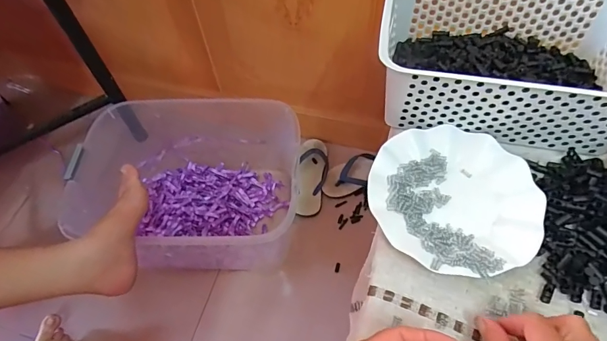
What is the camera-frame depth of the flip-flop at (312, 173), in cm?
102.9
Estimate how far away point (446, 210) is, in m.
0.420
